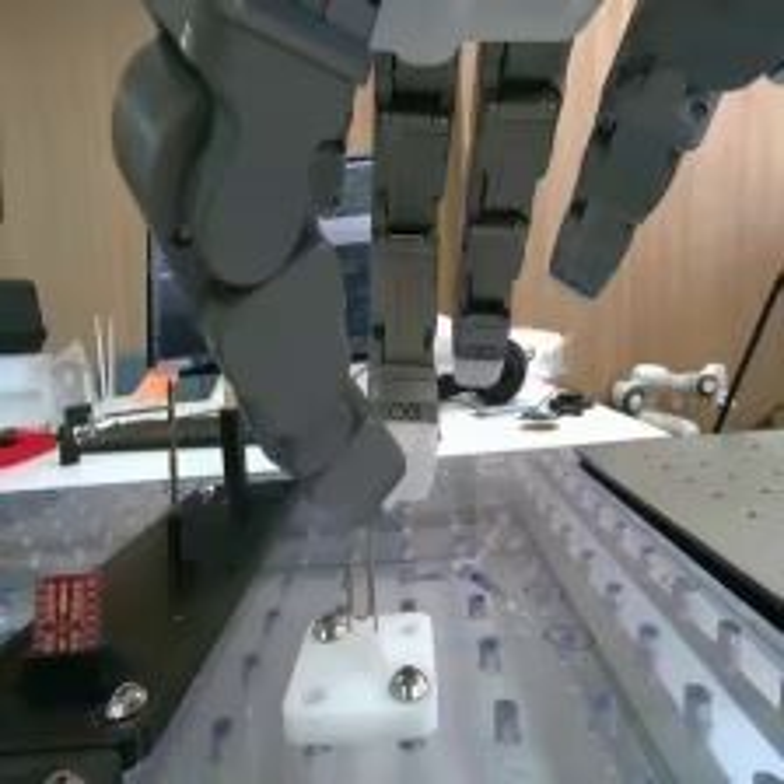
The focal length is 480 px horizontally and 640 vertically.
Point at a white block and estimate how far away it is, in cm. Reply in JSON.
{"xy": [372, 701], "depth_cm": 12.0}
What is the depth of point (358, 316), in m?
0.968
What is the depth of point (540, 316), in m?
2.446
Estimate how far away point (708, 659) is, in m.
0.135
